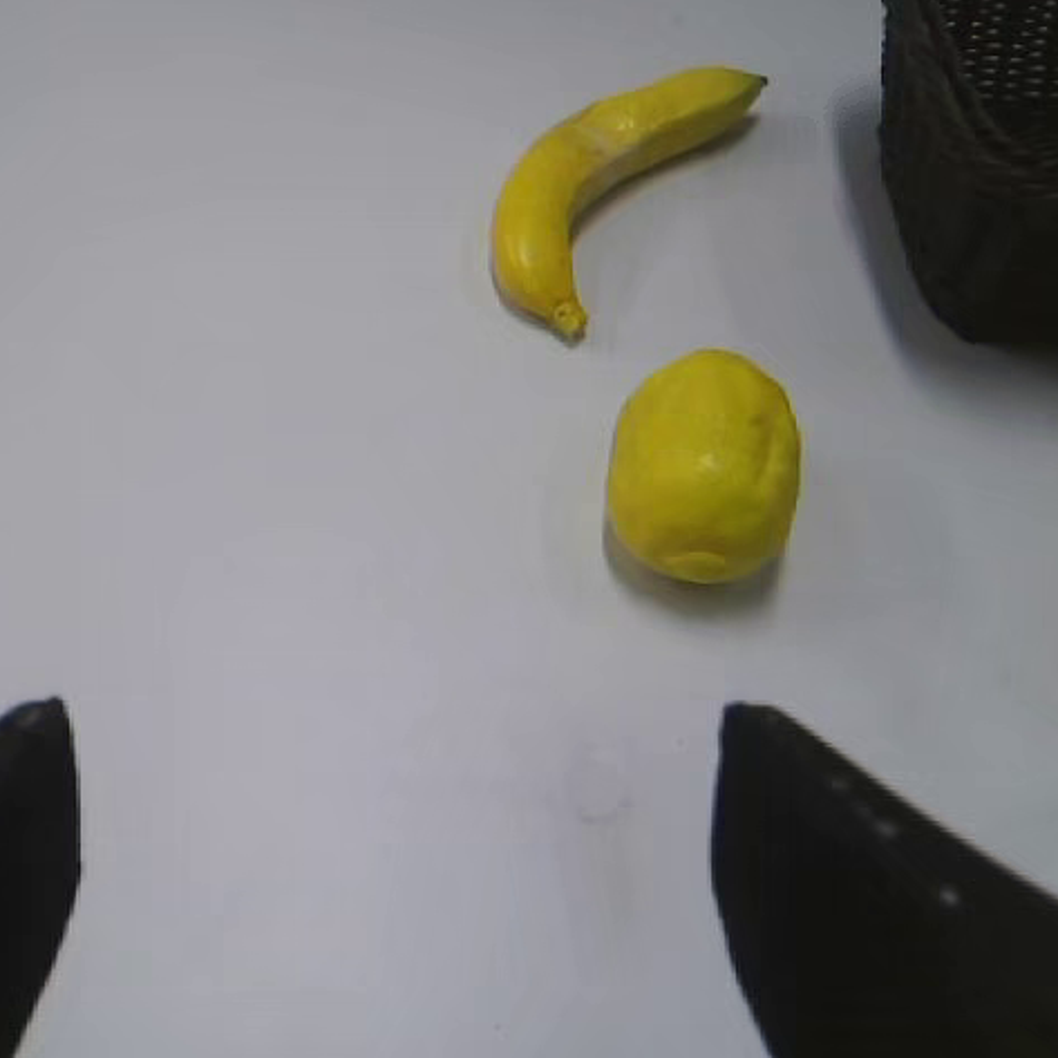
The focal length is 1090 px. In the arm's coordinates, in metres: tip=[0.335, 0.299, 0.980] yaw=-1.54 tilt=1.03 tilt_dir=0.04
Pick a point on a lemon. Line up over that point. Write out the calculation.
Lemon: at (703, 468)
Spot straight below the gripper: below the image
Error right in the image ≈ 0.103 m
Error up in the image ≈ 0.180 m
Image right, in the arm's axes = (cos(yaw), sin(yaw)) = (cos(-1.54), sin(-1.54)) = (0.031, -1.000)
Image up, in the arm's axes = (-sin(yaw), cos(yaw)) = (1.000, 0.031)
Move = error right · image right + error up · image up = 0.103 · (0.031, -1.000) + 0.180 · (1.000, 0.031) = (0.183, -0.097) m
Target = tip + move = (0.335, 0.299) + (0.183, -0.097) = (0.518, 0.202) m
Distance to move = √(0.183² + (-0.097)²) = 0.207 m
Already lined up (within 0.02 m)? 0.207 ≥ 0.02, so no
